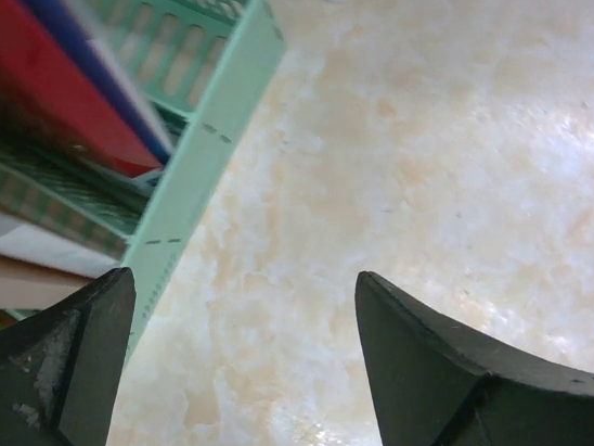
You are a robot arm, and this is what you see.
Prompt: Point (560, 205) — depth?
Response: ~32.6 centimetres

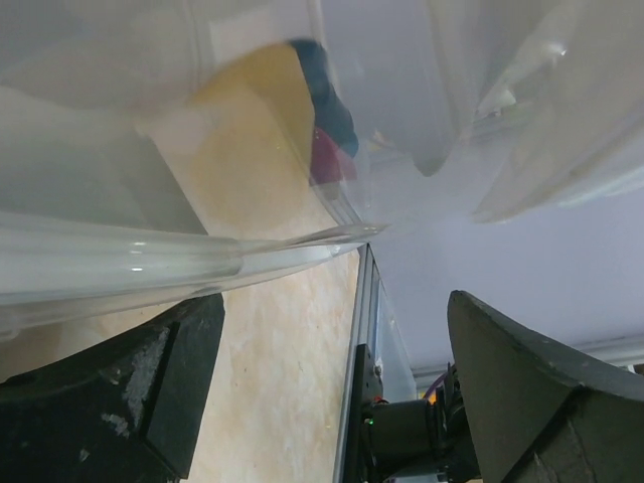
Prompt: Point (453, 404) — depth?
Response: ~34.5 centimetres

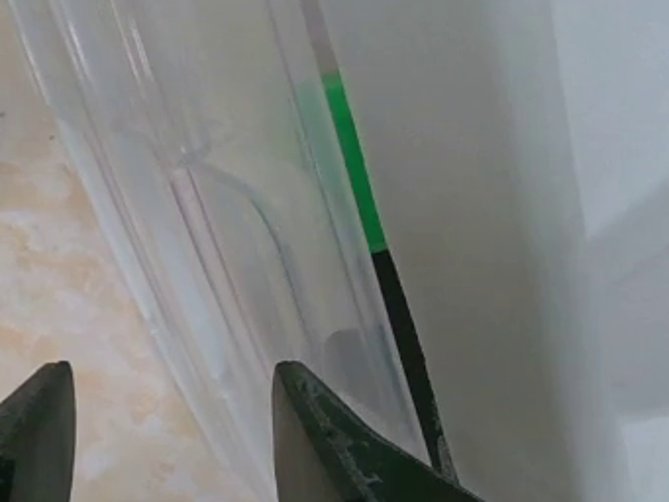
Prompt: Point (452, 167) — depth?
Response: ~9.5 centimetres

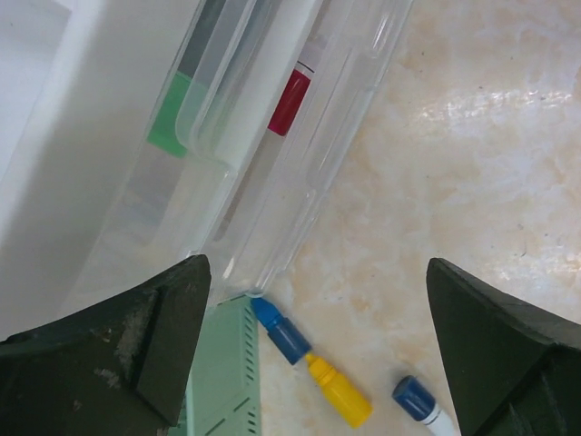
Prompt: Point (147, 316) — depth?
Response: ~9.9 centimetres

